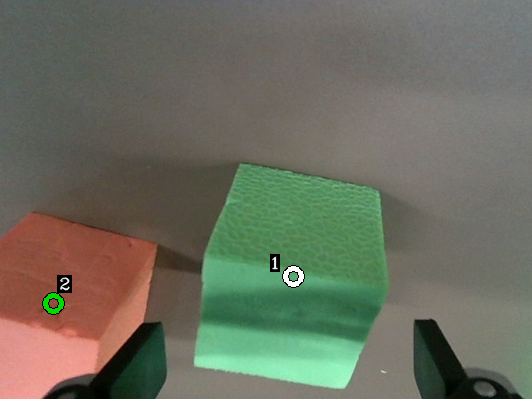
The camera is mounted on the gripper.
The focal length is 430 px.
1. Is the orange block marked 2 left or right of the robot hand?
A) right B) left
B) left
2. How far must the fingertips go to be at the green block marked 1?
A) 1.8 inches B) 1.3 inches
A) 1.8 inches
